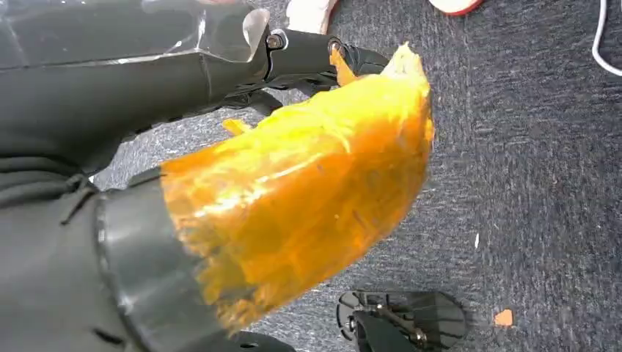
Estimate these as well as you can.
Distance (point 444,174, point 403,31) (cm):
29.0
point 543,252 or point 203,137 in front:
point 543,252
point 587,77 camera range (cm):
45.3
